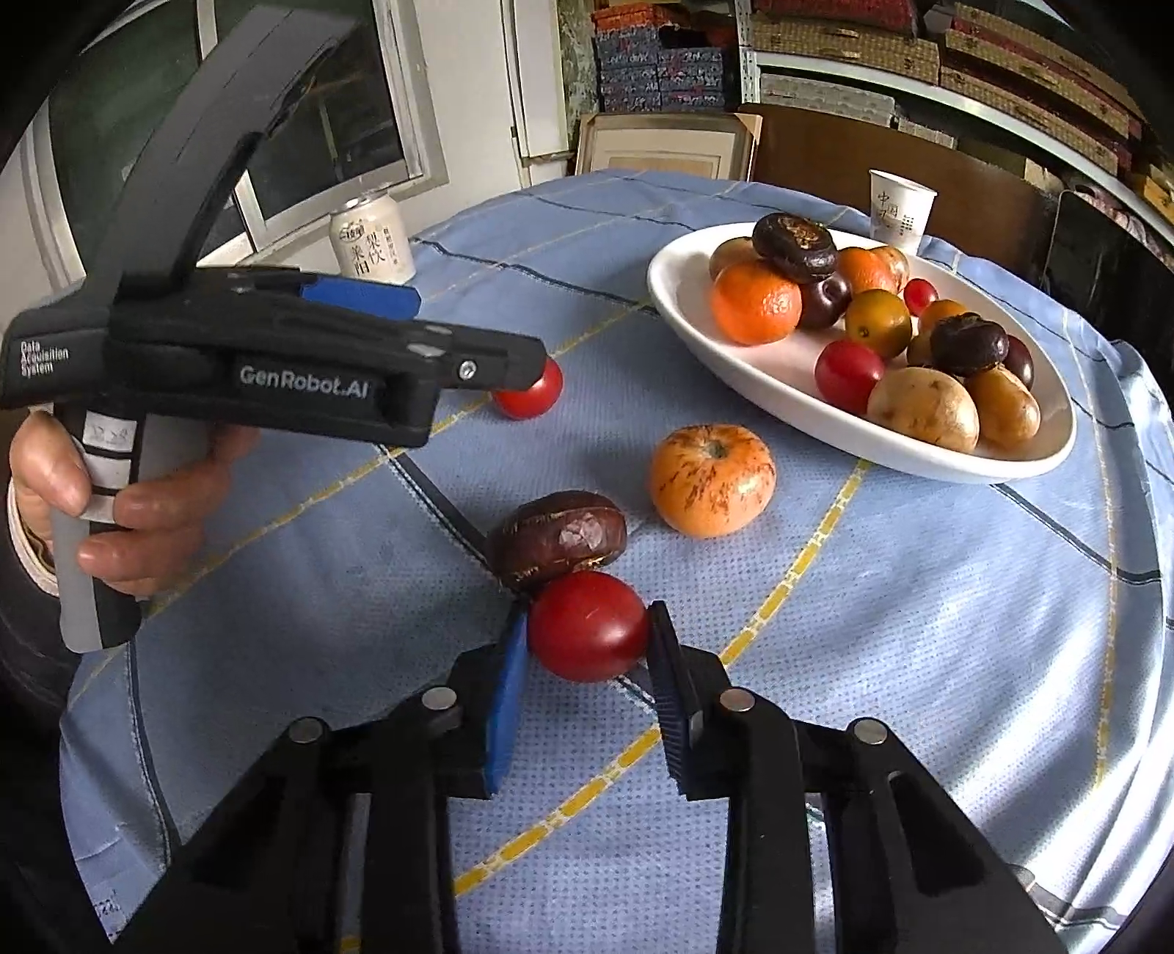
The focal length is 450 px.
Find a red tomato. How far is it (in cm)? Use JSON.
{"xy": [588, 621], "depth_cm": 10.8}
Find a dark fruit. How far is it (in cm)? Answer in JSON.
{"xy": [792, 243], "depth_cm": 16.4}
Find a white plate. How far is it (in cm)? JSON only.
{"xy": [776, 389], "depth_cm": 14.0}
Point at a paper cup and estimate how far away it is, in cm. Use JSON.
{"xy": [902, 203], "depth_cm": 28.1}
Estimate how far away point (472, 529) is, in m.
0.16
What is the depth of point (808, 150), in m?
0.85
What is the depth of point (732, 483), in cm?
12.9
